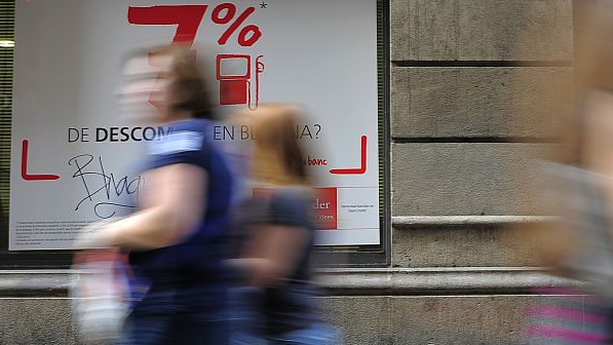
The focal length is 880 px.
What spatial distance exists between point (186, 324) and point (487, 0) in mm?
3758

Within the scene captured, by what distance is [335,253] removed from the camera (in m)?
5.85

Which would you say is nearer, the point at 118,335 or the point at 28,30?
the point at 118,335

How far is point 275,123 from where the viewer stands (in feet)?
12.0

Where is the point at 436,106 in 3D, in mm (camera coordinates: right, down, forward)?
(850, -431, 5693)

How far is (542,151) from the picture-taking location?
264 cm

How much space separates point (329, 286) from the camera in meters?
5.48

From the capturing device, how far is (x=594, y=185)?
7.28 ft

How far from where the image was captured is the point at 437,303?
17.8 feet

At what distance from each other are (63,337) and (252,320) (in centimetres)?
239

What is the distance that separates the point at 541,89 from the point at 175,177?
137 inches

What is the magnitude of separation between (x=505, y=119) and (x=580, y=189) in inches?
137

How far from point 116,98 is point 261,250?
3.03m

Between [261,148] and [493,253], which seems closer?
[261,148]

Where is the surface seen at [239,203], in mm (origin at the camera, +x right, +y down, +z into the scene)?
(-240, 115, 3224)

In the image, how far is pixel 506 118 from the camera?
566cm

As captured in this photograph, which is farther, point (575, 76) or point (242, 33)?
point (242, 33)

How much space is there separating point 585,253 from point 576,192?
0.55 ft

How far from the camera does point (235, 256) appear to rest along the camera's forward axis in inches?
121

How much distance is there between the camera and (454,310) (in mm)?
5403

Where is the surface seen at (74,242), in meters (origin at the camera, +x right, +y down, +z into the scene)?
(-1.55, 0.48, 6.06)

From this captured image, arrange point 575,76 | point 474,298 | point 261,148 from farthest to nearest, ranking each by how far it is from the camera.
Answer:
point 474,298
point 261,148
point 575,76

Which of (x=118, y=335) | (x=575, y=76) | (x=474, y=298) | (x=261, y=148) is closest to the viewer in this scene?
(x=575, y=76)
